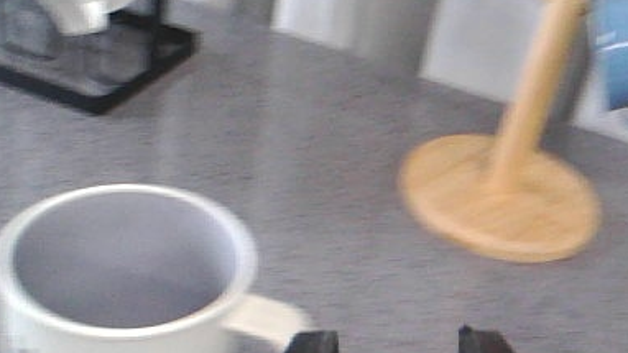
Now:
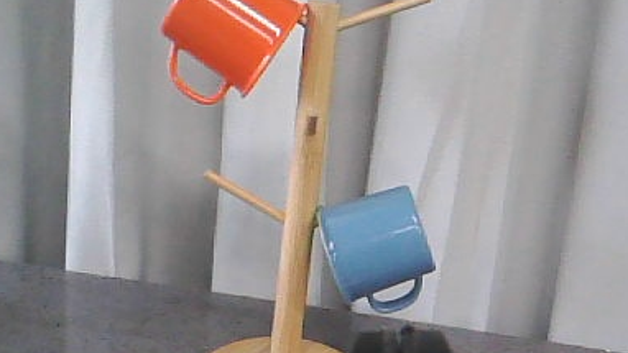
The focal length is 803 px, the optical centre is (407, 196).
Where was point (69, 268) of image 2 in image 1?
[279, 27]
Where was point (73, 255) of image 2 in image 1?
[285, 13]
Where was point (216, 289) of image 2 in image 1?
[429, 75]
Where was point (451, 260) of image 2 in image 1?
out of view
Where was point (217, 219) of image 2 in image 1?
out of view
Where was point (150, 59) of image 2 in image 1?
out of view
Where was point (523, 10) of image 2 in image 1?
out of view
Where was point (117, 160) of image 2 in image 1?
out of view
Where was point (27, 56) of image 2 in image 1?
out of view
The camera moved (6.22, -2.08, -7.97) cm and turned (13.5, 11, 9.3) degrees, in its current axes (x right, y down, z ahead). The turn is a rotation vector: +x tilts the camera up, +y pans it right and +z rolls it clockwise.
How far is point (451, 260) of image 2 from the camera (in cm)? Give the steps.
Match in image 1: out of view, so can't triangulate
Estimated depth ≈ 71.8 cm
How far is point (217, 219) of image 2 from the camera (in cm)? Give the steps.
Match in image 1: out of view, so can't triangulate
Estimated depth ≈ 75.0 cm
